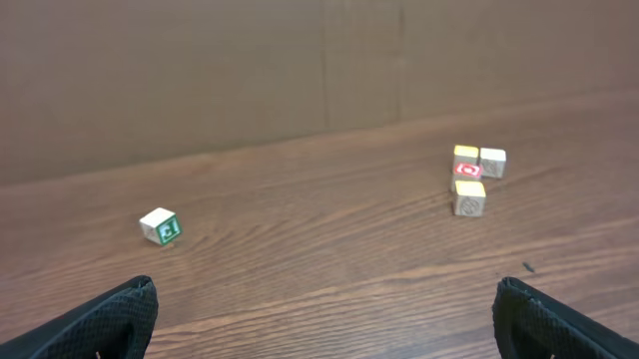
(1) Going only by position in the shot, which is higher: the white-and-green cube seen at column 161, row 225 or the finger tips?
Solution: The white-and-green cube seen at column 161, row 225
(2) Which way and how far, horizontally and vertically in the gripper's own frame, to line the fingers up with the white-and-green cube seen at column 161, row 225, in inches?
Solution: Left by 7.1 in, down by 5.3 in
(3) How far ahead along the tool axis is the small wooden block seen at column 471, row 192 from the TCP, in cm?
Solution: 25.5 cm
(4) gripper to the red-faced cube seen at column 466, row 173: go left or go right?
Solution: Right
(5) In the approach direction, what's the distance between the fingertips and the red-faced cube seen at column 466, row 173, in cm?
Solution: 29.9 cm
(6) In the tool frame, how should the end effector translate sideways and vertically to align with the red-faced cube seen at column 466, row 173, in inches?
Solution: Right by 7.2 in, down by 3.9 in
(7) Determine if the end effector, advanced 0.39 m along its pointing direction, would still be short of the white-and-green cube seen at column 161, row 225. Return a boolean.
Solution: False
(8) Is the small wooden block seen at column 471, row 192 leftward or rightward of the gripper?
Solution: Right
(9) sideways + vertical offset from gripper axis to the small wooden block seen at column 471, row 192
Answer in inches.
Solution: Right by 6.8 in, down by 4.1 in
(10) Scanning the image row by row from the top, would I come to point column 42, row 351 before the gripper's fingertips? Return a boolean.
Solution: False
